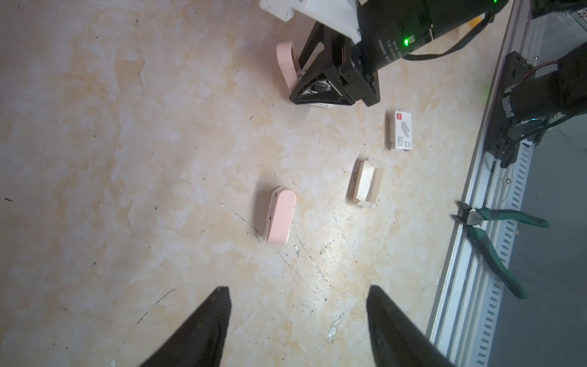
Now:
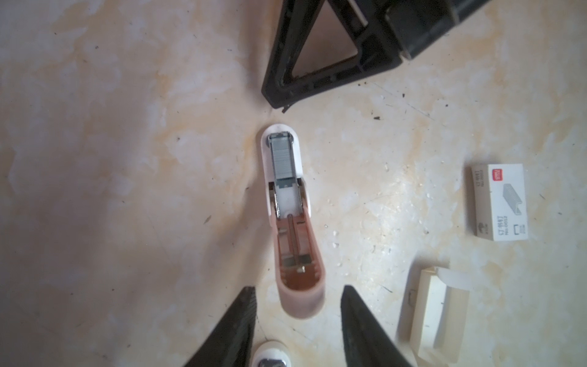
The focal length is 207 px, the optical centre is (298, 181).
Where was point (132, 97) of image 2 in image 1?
[214, 45]
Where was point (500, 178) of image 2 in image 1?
[400, 118]
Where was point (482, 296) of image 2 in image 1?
[390, 181]
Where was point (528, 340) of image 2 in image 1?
[411, 207]
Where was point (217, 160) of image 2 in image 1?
[258, 87]
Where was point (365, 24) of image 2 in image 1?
moved
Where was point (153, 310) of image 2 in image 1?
[219, 161]
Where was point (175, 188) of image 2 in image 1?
[235, 98]
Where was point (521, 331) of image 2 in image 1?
[408, 202]
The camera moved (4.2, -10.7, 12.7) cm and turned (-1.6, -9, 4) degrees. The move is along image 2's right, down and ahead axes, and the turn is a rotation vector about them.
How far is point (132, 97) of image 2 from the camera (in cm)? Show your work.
Same point in image 1: (214, 45)
Lens distortion: small, but non-square pixels can throw off triangulation
Estimated depth ≈ 14.6 cm
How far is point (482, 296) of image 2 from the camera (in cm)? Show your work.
Same point in image 1: (390, 181)
Lens distortion: small, but non-square pixels can throw off triangulation
Estimated depth ≈ 16.9 cm
